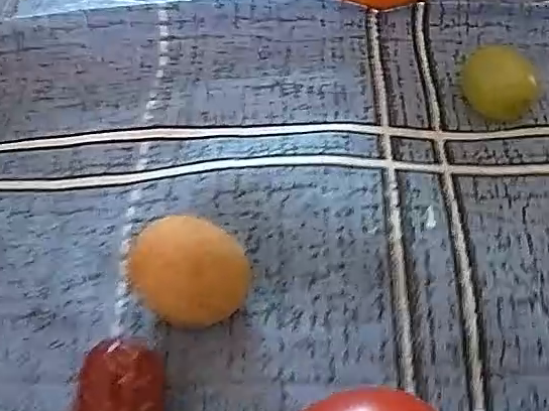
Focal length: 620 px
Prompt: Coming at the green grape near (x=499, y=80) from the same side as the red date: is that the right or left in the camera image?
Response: Left

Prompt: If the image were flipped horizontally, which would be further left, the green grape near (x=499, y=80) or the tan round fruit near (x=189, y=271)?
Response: The green grape

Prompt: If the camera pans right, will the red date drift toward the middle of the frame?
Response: No

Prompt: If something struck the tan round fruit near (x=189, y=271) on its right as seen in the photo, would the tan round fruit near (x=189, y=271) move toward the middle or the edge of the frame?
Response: The edge

